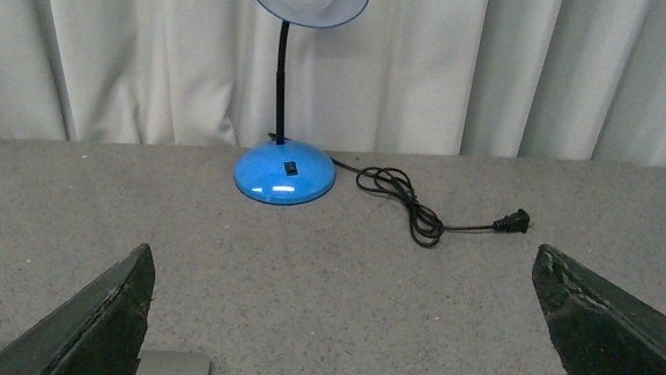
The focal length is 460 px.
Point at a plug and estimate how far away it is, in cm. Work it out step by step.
Position in the image: (512, 222)
Endpoints: (499, 219), (529, 221)
Apparent size = √((529 − 499)² + (221 − 219)²) = 30 px
Actual size ≈ 3.4 cm
Distance from the camera = focal length × actual size ÷ apparent size = 460 × 3.4 ÷ 30 = 52.1 cm
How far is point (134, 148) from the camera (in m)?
0.708
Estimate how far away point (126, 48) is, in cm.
66.0
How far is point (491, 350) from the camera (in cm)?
40.5
